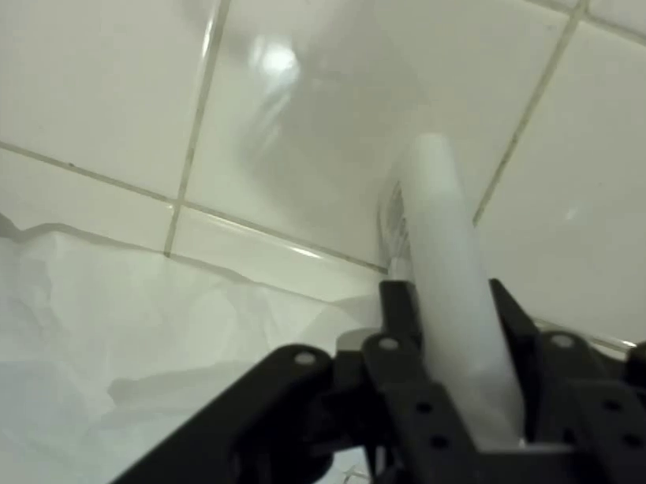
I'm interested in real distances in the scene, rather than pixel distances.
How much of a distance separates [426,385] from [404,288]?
5.4cm

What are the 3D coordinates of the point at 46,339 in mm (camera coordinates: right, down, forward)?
(-117, 41, 248)

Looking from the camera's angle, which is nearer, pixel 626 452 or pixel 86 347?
pixel 626 452

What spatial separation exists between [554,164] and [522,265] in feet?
0.137

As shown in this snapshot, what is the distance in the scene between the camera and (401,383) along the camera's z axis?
102 millimetres

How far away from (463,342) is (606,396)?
0.130 feet

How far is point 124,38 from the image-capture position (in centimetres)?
20.1

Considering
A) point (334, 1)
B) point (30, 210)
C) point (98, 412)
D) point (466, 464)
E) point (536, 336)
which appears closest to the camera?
point (466, 464)

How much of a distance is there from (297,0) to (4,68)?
0.109 metres

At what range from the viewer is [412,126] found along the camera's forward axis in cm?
20.7

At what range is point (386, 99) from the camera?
0.203 metres

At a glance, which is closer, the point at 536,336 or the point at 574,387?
the point at 574,387

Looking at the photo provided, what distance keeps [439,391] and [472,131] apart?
5.11 inches

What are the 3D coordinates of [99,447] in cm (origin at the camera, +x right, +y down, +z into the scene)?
(-10.5, 9.7, 27.6)

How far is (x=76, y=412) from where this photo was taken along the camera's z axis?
0.264m

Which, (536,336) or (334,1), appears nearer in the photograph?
(536,336)

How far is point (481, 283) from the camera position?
0.150 meters

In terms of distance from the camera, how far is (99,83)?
0.209 m

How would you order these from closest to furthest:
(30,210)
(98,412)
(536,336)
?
(536,336)
(30,210)
(98,412)

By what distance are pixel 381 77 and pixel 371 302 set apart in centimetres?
9.0

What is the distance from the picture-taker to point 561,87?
0.197 metres

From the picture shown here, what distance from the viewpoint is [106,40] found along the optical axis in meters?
0.202

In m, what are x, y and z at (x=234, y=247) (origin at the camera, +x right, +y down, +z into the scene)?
(-0.035, 0.002, 0.233)
